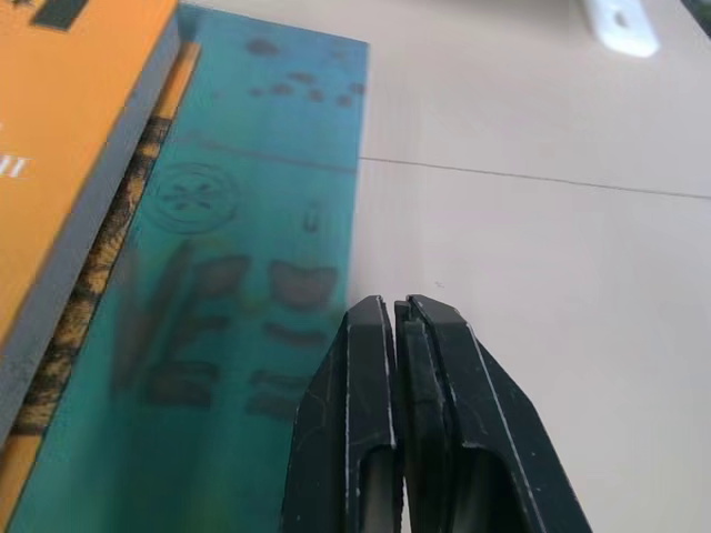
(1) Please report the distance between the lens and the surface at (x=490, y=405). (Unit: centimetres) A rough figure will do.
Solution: I'd estimate 6 centimetres.
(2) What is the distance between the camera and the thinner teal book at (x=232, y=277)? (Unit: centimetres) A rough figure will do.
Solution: Roughly 11 centimetres from the viewpoint.
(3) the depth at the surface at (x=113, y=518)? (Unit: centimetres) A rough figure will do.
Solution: Approximately 8 centimetres.
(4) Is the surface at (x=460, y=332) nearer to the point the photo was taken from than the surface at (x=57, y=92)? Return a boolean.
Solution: true
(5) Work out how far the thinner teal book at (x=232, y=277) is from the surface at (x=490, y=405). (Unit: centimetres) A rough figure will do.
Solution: Best guess: 7 centimetres.
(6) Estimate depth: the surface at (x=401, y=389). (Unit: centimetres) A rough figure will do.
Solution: Roughly 7 centimetres from the viewpoint.
